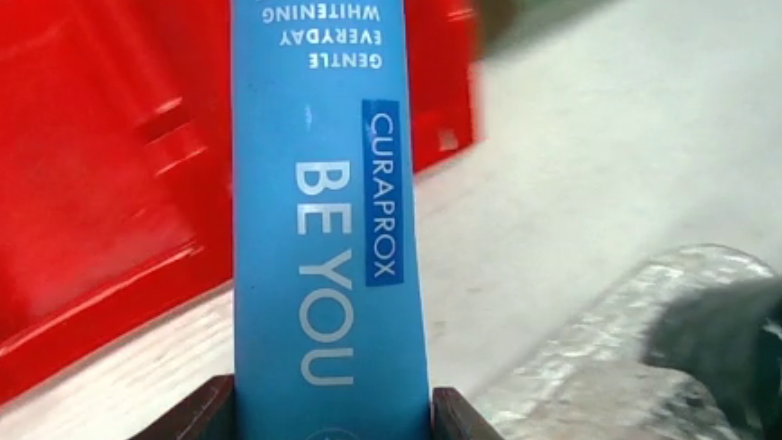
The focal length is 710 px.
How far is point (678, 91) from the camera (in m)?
0.359
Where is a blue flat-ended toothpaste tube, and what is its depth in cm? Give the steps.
Position in the image: (332, 390)
Edge pixels: (236, 220), (413, 220)
Span in the image = 413 - 236 = 177 px
Real span ~ 3.2 cm
Distance from the camera = focal length * real span / span in the image = 710 * 3.2 / 177 = 12.8 cm
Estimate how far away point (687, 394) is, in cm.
27.3
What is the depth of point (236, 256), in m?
0.130
